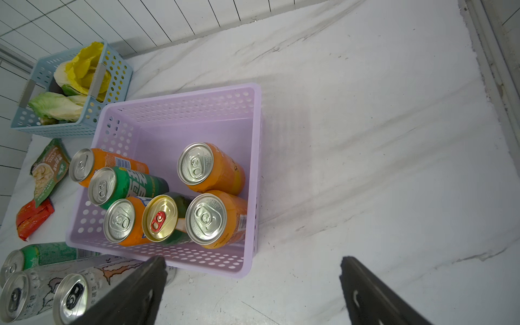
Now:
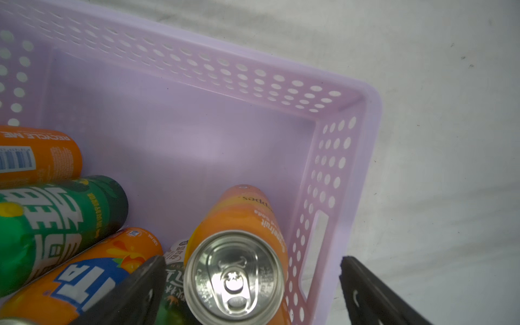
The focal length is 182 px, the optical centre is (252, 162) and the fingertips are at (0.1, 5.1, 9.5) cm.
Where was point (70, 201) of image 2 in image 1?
[142, 175]
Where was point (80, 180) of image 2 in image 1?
[147, 174]
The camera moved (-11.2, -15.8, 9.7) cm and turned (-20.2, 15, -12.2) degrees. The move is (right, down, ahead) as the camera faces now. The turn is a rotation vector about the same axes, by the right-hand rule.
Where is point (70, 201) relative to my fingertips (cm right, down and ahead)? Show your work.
Same point in image 1: (142, 175)
Lens distortion: small
Without the rotation = (142, 175) rotated by (20.2, -15, 12.2) degrees = (58, 66)
Parallax in y = 66 − 201 = -135 px
Pixels from centre = 66 − 162 = -96 px
Depth = (focal length × move down − pixels from centre × move ahead) / parallax = (182 × (-15.8) − (-96) × 9.7) / (-135) = (-2875.6 − (-931.2)) / (-135) = -1944.4 / (-135) = 14.4 cm
Right of the camera ≈ -14.5 cm
Down from the camera ≈ 2.9 cm
From the fingertips = (right, down, depth) − fingertips = (-14.5, 2.9, 14.4) − (0.1, 5.1, 9.5) = (-14.6, -2.2, 4.9) cm
If I closed now, would that point be between the fingertips? no
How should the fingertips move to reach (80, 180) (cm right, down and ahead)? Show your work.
Same point in image 1: (147, 174)
Lens distortion: small
Without the rotation = (147, 174) rotated by (20.2, -15, 12.2) degrees = (66, 67)
Parallax in y = 67 − 180 = -113 px
Pixels from centre = 67 − 162 = -95 px
Depth = (focal length × move down − pixels from centre × move ahead) / parallax = (182 × (-15.8) − (-95) × 9.7) / (-113) = (-2875.6 − (-921.5)) / (-113) = -1954.1 / (-113) = 17.3 cm
Right of the camera = (x − centre x) × depth / focal length = (80 − 252) × 17.3 / 182 = -16.3 cm
Down from the camera = (y − centre y) × depth / focal length = (180 − 162) × 17.3 / 182 = 1.7 cm
From the fingertips = (right, down, depth) − fingertips = (-16.3, 1.7, 17.3) − (0.1, 5.1, 9.5) = (-16.4, -3.4, 7.8) cm
If I closed now, would that point be between the fingertips? no
